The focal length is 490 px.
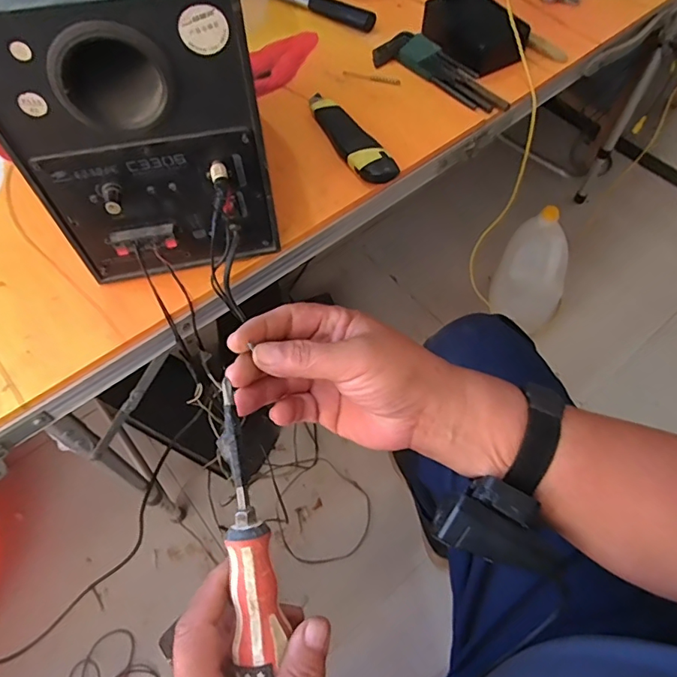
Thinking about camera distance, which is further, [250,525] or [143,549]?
[143,549]

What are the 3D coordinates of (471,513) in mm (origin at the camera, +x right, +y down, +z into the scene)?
(79, 103, 289)

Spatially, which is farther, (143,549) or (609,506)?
(143,549)

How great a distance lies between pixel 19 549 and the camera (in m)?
0.829

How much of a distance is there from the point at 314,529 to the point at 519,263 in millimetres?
601

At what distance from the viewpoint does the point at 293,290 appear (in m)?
1.077

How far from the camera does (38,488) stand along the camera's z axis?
0.864 metres

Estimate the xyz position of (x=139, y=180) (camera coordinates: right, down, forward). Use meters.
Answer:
(-0.145, -0.115, 0.356)

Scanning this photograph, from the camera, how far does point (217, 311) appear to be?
0.458 m

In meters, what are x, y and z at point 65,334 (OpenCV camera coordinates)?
(-0.231, -0.003, 0.414)

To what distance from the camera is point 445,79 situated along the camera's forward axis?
22.88 inches

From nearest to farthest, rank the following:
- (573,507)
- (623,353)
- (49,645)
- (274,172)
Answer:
(573,507)
(274,172)
(49,645)
(623,353)

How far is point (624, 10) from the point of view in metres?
0.650

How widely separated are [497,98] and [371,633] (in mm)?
781

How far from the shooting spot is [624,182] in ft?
4.038

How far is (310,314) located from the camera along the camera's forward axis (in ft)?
1.038

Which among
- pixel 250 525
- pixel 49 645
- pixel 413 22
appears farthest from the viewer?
pixel 49 645

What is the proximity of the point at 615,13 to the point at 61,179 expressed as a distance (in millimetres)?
708

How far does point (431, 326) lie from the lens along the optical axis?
1096mm

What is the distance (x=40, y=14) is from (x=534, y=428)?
36.0 centimetres

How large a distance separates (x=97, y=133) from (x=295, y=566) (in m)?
0.709

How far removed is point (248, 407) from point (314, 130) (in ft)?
1.222

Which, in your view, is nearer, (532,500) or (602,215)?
(532,500)
